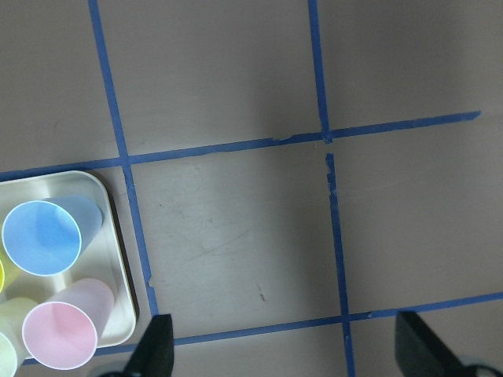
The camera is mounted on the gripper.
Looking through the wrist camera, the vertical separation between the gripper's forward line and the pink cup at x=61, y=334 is 120 millimeters down.
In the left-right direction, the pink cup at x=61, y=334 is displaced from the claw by 217 millimeters to the left.
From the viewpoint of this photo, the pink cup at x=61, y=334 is 383 millimeters away.
